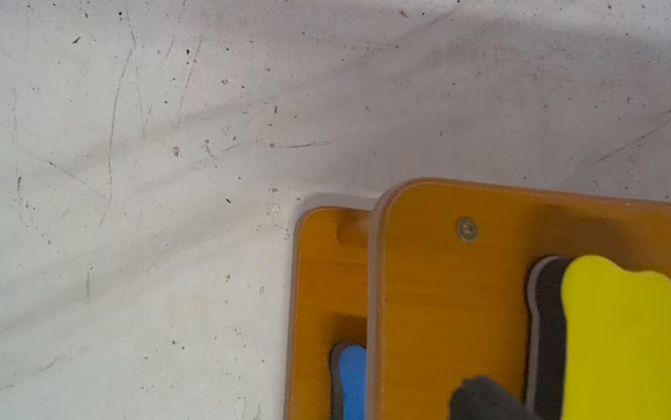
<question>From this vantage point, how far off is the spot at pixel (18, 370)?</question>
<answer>Around 10.9 inches</answer>
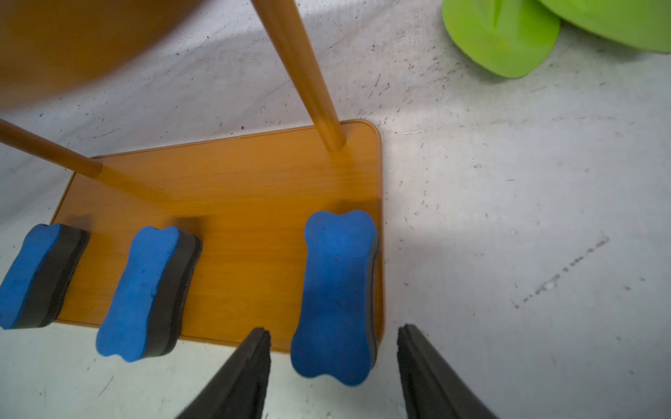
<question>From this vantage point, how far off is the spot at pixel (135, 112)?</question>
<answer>Around 10.4 inches</answer>
